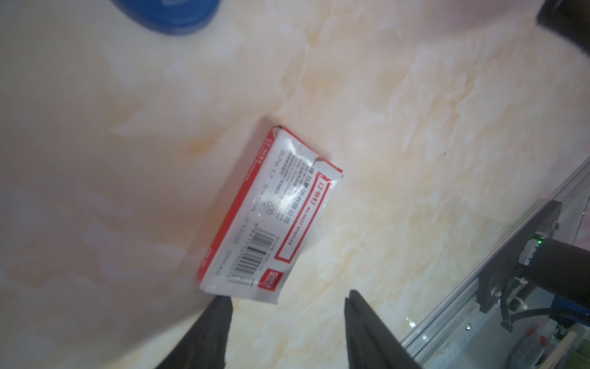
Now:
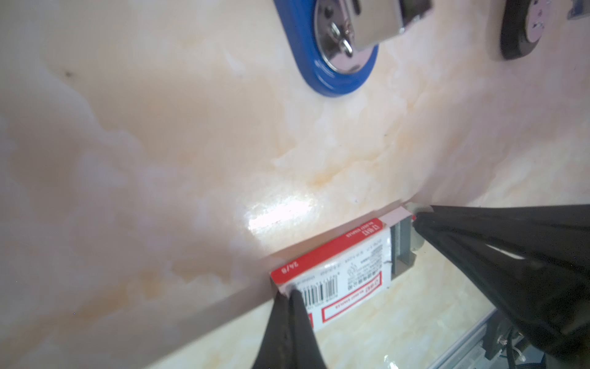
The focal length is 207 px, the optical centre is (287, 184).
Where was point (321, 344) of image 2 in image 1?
[262, 325]
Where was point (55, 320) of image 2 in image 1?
out of view
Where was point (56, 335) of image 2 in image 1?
out of view
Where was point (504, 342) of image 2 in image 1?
[499, 294]
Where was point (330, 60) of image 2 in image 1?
out of view
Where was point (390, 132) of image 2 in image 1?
[290, 75]
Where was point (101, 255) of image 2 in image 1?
out of view
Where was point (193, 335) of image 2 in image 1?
[75, 341]
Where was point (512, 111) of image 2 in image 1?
[468, 32]
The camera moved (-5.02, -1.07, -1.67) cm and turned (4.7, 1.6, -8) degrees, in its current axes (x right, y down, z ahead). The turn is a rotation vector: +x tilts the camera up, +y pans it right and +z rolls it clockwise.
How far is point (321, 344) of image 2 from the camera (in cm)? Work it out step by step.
Match in image 1: (262, 325)
Lens distortion: small, but non-square pixels can throw off triangulation
Depth by eye ≈ 12.9 cm
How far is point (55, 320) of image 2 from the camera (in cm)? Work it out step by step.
Match in image 1: out of view, so can't triangulate
Depth by eye ≈ 6.6 cm
